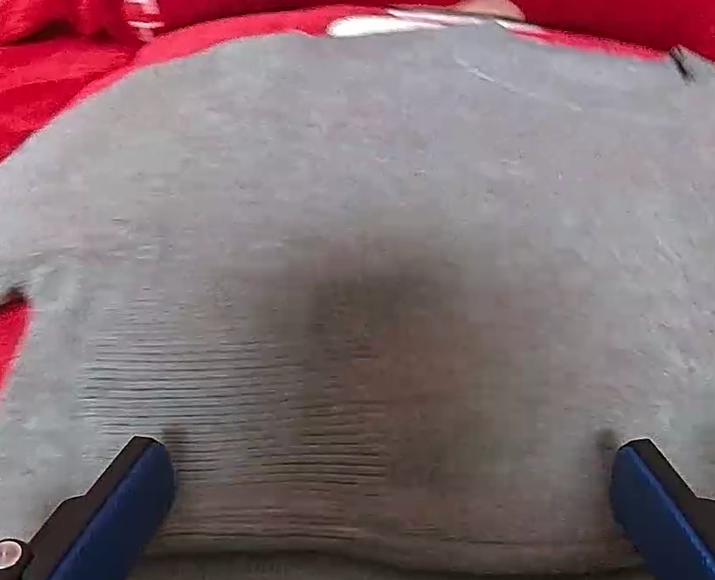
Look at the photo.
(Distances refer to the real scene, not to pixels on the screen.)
Please determine how far apart the spot at pixel (495, 78) and the spot at pixel (459, 297) are. Roughly 133 millimetres in a straight line.
Please determine how far apart the spot at pixel (291, 385) and the spot at pixel (194, 252) are. Roughly 60 millimetres in a straight line.
Please determine how far apart the spot at pixel (409, 277) and the spot at pixel (284, 452) are. Roughly 63 millimetres in a straight line.
Depth of the spot at pixel (459, 297) from the viewer? Depth: 151 millimetres.
Which lies at the greater depth: the spot at pixel (194, 252) or the spot at pixel (291, 385)? My answer is the spot at pixel (194, 252).
Estimate the camera's range to the spot at pixel (249, 208). 175 millimetres, roughly.
